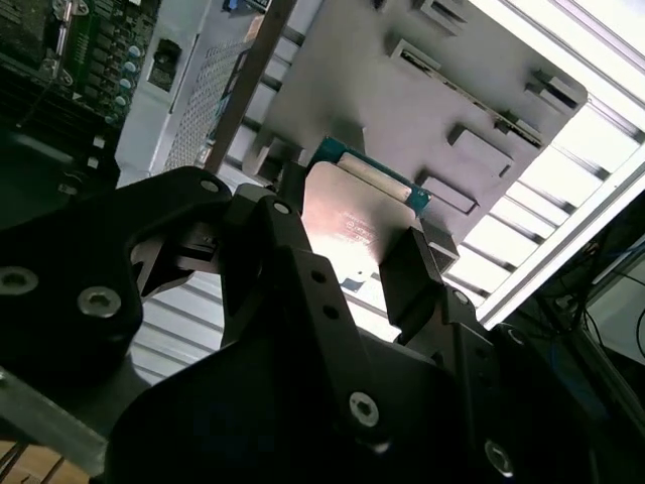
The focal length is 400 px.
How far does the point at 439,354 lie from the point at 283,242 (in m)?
0.046

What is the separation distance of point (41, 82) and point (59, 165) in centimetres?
6.6

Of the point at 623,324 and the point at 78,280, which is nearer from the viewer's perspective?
the point at 78,280

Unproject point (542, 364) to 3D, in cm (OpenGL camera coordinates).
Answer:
(5.6, -3.1, -10.0)

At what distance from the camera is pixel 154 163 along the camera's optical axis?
18.8cm

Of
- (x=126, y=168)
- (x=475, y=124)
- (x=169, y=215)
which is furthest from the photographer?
(x=475, y=124)

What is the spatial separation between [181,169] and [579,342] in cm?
126.9

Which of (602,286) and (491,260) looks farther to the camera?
(602,286)

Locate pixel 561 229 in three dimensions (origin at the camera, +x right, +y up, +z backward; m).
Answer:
(0.235, 0.010, -0.387)

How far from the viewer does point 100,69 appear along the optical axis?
0.992 ft

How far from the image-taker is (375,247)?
14.6 cm

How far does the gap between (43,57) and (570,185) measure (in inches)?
17.86

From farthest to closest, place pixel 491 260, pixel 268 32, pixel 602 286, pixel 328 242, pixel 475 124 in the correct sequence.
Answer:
pixel 602 286, pixel 491 260, pixel 475 124, pixel 268 32, pixel 328 242

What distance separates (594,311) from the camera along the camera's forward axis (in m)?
1.310

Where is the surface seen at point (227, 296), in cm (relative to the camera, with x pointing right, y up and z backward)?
(-2.5, -1.5, -10.5)

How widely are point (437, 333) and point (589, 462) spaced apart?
0.040 m

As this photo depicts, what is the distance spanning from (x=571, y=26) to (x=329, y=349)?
345 millimetres

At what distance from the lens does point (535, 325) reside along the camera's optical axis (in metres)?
1.193

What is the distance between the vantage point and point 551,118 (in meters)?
0.326

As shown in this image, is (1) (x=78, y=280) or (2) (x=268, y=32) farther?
(2) (x=268, y=32)

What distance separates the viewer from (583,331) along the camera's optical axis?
1118 millimetres

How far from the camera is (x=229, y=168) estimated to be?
368mm

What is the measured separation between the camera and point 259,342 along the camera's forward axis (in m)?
0.076
